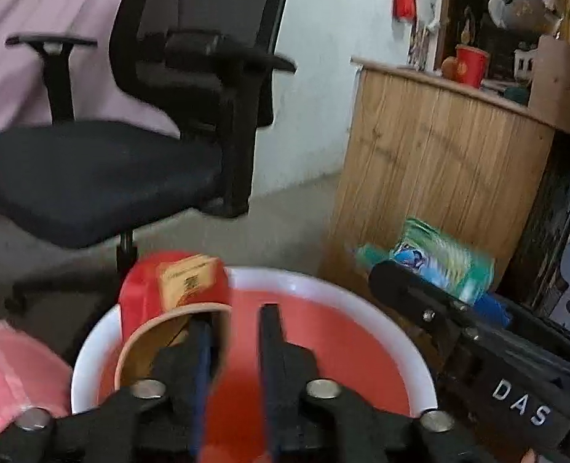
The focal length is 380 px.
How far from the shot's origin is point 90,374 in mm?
231

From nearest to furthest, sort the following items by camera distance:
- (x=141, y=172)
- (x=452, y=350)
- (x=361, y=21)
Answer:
(x=452, y=350)
(x=141, y=172)
(x=361, y=21)

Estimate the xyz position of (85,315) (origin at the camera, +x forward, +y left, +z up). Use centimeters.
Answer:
(86.7, 51.2, -22.6)

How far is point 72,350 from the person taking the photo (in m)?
0.767

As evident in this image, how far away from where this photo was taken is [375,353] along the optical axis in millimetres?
327

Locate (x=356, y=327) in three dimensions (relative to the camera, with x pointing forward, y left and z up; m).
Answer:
(0.349, -0.070, -0.091)

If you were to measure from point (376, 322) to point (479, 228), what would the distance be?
418 mm

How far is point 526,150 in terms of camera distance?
55.4cm

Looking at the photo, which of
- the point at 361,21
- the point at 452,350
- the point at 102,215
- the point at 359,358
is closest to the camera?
the point at 452,350

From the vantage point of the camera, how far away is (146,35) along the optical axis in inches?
28.95

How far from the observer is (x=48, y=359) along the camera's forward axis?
0.252 m

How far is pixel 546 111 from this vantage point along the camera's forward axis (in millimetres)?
498

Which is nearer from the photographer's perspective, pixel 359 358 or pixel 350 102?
pixel 359 358

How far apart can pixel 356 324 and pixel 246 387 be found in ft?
0.509

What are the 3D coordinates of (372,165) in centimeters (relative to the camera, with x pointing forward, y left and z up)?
(72.3, -17.4, 12.9)

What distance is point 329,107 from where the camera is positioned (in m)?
2.022

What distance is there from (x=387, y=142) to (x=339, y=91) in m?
1.498

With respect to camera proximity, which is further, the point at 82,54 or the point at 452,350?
the point at 82,54

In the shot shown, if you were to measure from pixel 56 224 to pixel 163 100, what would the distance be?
0.524m

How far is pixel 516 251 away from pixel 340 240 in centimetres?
38.0

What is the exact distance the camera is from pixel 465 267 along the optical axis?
181 millimetres

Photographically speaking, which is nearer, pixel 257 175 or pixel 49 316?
pixel 49 316

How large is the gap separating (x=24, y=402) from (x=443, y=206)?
688mm
